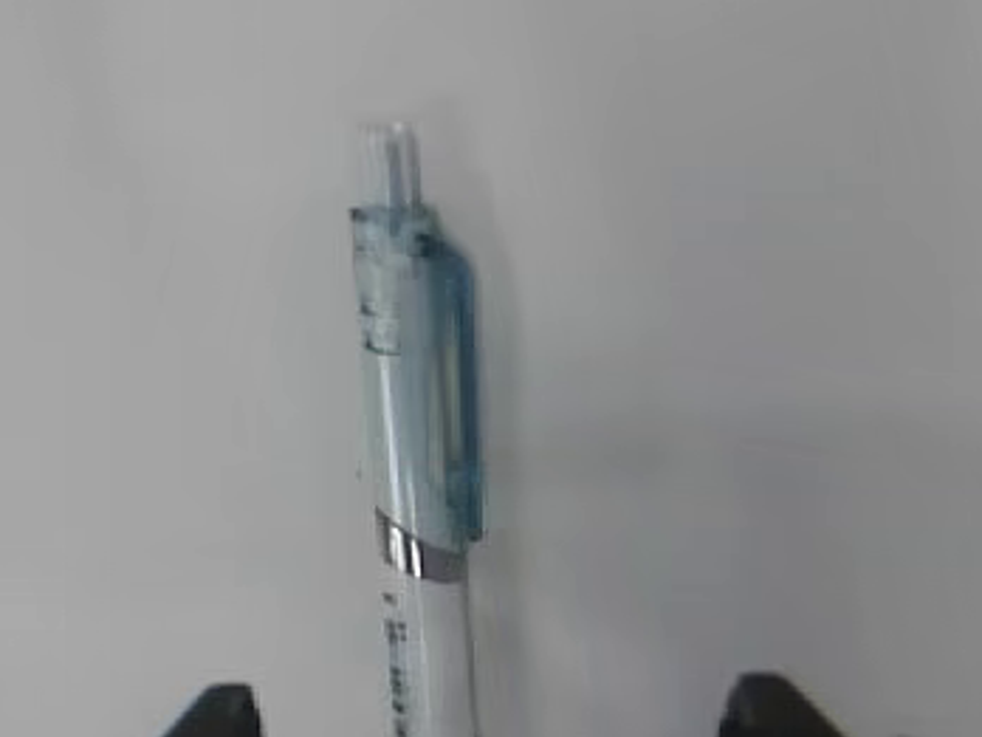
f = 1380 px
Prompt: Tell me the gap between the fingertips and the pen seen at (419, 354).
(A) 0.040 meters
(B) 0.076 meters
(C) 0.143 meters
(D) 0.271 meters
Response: B

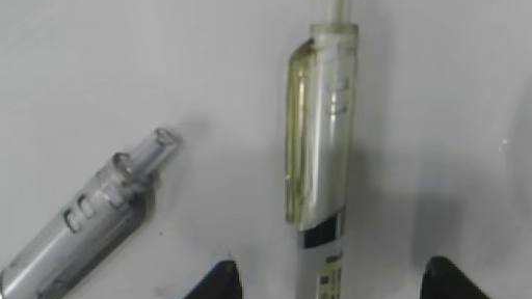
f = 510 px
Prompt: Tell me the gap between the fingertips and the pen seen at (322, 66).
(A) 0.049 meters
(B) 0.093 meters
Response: A

